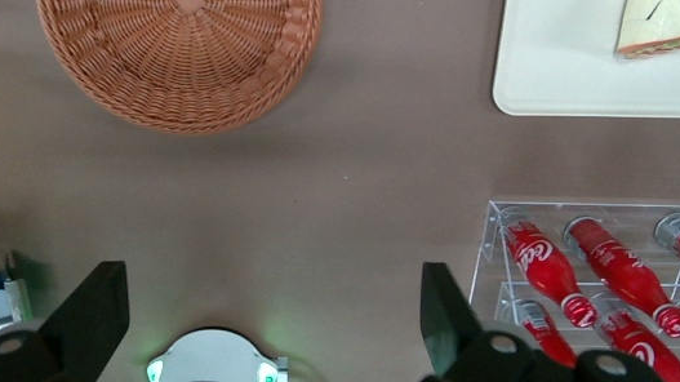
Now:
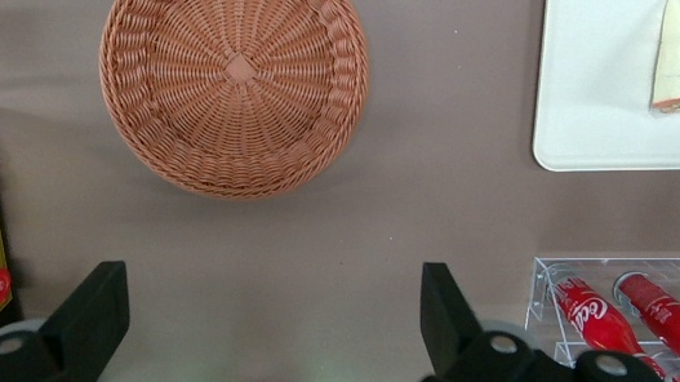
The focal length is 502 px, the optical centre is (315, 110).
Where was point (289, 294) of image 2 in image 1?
[243, 231]
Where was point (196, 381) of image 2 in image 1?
[151, 311]
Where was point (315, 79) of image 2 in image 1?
[268, 11]
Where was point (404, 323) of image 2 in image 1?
[357, 261]
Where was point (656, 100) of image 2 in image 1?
[621, 45]
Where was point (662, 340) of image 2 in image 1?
[603, 281]
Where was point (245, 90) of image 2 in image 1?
[194, 21]
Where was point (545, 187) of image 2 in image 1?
[503, 131]
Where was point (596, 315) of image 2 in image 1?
[541, 257]
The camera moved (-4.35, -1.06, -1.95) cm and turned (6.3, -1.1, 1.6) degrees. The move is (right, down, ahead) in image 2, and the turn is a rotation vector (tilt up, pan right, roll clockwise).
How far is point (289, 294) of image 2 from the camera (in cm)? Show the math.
Match in image 1: (243, 231)
Lens distortion: small
Without the rotation = (243, 231) rotated by (-6.3, 1.1, -1.6) degrees = (255, 293)
Parallax in x = 255 - 289 = -34 px
Pixels from centre = 255 - 315 = -60 px
Depth = (focal length * move right - pixels from centre * move ahead) / parallax = (502 * (-4.35) - (-60) * (-1.95)) / (-34) = (-2183.7 - 117) / (-34) = -2300.7 / (-34) = 67.7 cm
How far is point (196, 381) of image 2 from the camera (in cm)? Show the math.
Match in image 1: (151, 311)
Lens distortion: small
Without the rotation = (151, 311) rotated by (-6.3, 1.1, -1.6) degrees = (160, 381)
Parallax in x = 160 - 196 = -36 px
Pixels from centre = 160 - 315 = -155 px
Depth = (focal length * move right - pixels from centre * move ahead) / parallax = (502 * (-4.35) - (-155) * (-1.95)) / (-36) = (-2183.7 - 302.25) / (-36) = -2485.95 / (-36) = 69.1 cm
